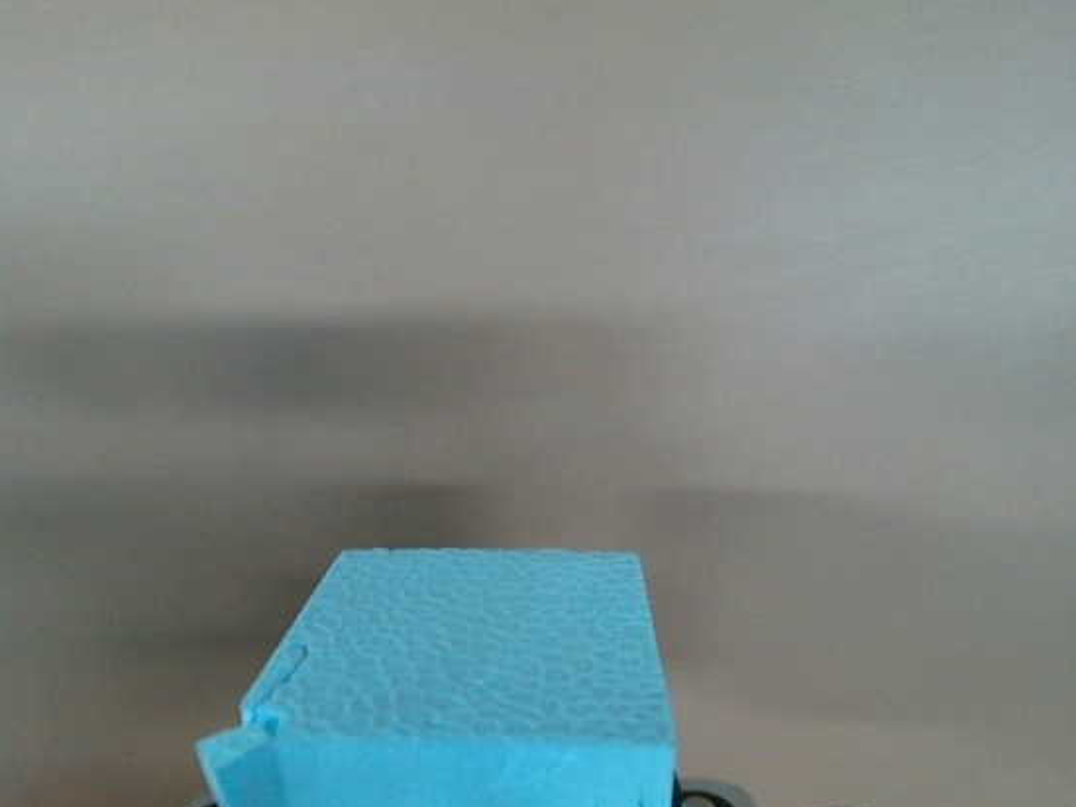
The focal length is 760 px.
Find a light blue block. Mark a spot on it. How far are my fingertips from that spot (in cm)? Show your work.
Where the fingertips would meet: at (485, 733), depth ≈ 16.4 cm
Light blue block: at (454, 694), depth ≈ 10.3 cm
Forward = object depth - fingertip depth = 10.3 - 16.4 = -6.1 cm
Right of the fingertips ≈ 0.0 cm
Down from the fingertips ≈ -2.8 cm
Distance = √(forward² + right² + down²) = √((-6.1)² + 0.0² + (-2.8)²) = 6.7 cm
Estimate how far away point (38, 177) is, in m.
0.245
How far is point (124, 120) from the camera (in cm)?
23.8
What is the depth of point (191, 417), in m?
0.257
